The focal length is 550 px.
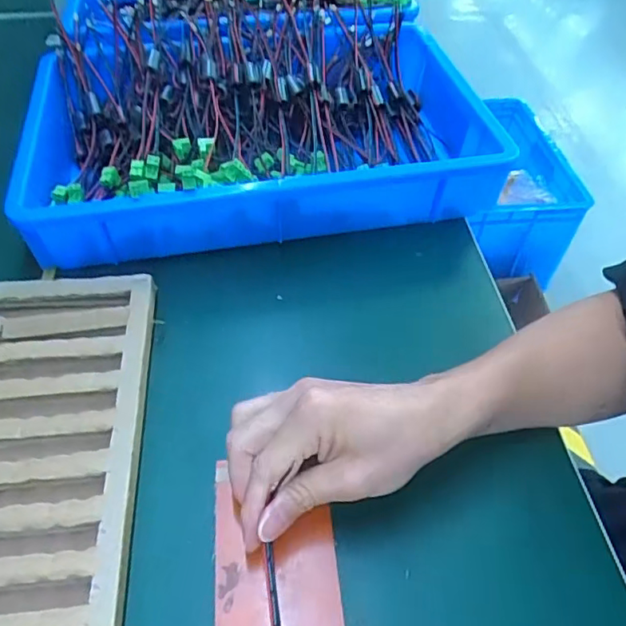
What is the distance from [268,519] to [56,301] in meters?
0.267

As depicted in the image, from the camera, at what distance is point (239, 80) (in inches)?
23.56

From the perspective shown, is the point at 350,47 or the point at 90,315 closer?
the point at 90,315

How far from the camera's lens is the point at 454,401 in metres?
0.332

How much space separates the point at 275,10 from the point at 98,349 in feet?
1.556

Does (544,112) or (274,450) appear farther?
(544,112)

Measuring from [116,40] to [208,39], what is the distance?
104 mm

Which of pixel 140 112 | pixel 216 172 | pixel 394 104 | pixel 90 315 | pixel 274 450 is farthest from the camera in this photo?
pixel 394 104

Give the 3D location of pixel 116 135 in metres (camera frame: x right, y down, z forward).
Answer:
(-0.203, -0.184, 0.571)

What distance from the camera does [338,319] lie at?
0.484 metres

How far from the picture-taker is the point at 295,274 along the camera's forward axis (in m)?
0.492

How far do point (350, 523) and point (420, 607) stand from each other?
61mm

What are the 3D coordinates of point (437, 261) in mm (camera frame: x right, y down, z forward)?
(114, -47, 506)

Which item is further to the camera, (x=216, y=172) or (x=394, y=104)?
(x=394, y=104)

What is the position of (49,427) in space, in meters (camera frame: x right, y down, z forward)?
(-0.181, 0.079, 0.374)

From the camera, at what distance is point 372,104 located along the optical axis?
62.3 centimetres

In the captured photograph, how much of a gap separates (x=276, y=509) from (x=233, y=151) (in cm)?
36.7

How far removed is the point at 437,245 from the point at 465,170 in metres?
0.072

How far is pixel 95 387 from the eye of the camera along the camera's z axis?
392 mm

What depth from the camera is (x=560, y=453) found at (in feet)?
1.207

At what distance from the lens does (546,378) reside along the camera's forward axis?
36.2 centimetres

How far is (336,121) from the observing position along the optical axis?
0.616 m

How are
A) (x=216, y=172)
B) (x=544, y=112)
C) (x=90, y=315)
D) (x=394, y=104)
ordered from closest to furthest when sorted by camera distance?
(x=90, y=315)
(x=216, y=172)
(x=394, y=104)
(x=544, y=112)
